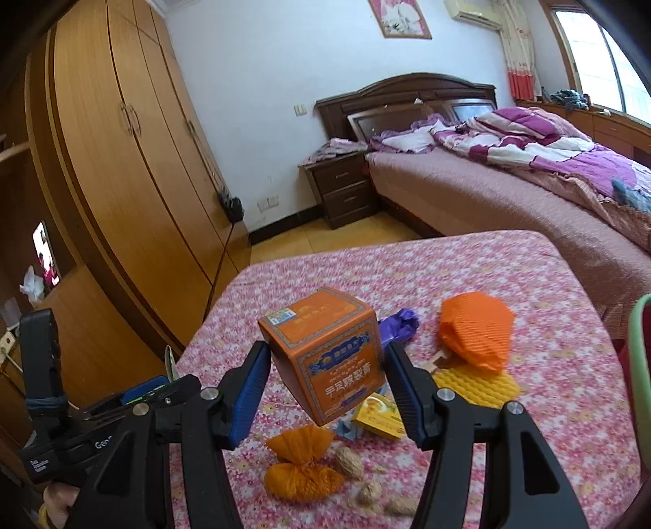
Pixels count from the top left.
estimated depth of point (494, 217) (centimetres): 70
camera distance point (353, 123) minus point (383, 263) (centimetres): 132
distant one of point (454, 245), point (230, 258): point (230, 258)
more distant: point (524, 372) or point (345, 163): point (345, 163)
